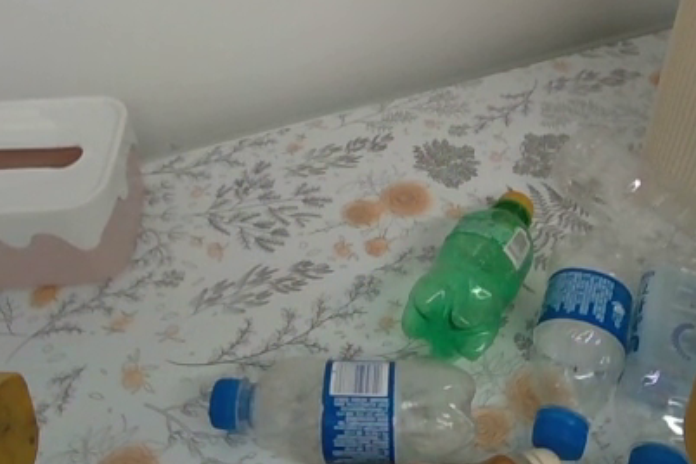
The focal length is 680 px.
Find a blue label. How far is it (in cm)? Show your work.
Location: (359, 390)
Endpoints: (357, 362), (357, 463)
Span in the image = 463 - 362 = 101 px
True span ≈ 5.5 cm
Depth = focal length * true span / span in the image = 680 * 5.5 / 101 = 37.0 cm
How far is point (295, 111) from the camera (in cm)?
70.8
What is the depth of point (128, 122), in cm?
52.9
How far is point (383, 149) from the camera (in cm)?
62.2
